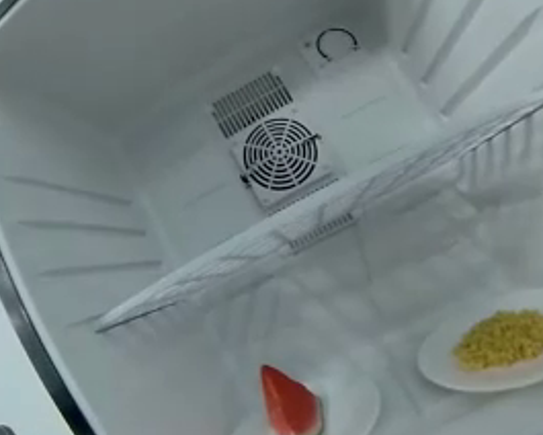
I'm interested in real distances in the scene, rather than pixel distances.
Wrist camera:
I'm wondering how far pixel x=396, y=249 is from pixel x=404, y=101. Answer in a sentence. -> Measured point to point, pixel x=404, y=101 and pixel x=396, y=249 are 166 mm apart.
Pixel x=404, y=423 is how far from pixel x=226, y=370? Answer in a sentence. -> The real-world distance between pixel x=226, y=370 and pixel x=404, y=423 is approximately 222 mm.
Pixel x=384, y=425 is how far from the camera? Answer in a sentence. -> Pixel x=384, y=425 lies at roughly 185 mm from the camera.
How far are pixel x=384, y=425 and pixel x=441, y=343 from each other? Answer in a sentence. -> The vector from pixel x=384, y=425 to pixel x=441, y=343 has a length of 102 mm.
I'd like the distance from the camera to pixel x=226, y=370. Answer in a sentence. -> Pixel x=226, y=370 lies at roughly 331 mm from the camera.
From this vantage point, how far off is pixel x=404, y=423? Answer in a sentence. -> Along the camera's viewing axis, pixel x=404, y=423 is 176 mm out.
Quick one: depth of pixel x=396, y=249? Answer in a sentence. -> The image puts pixel x=396, y=249 at a depth of 334 mm.
